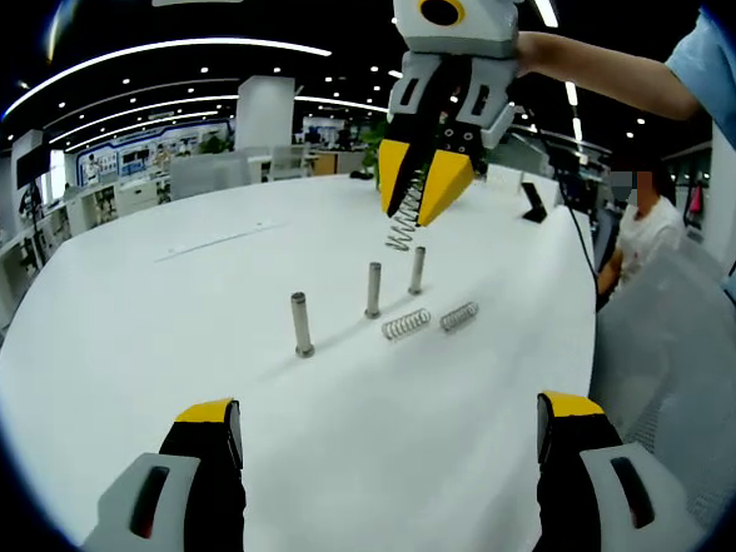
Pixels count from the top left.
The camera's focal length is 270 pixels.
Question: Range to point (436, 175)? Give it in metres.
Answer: 0.140 metres.

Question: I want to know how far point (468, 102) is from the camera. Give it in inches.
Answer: 5.1 inches.

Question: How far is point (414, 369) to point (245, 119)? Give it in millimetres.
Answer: 6025 millimetres.

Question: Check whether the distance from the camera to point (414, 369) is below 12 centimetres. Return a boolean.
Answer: False

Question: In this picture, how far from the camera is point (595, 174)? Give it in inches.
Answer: 143.0 inches.

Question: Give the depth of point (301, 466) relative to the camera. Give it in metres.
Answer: 0.132 metres.

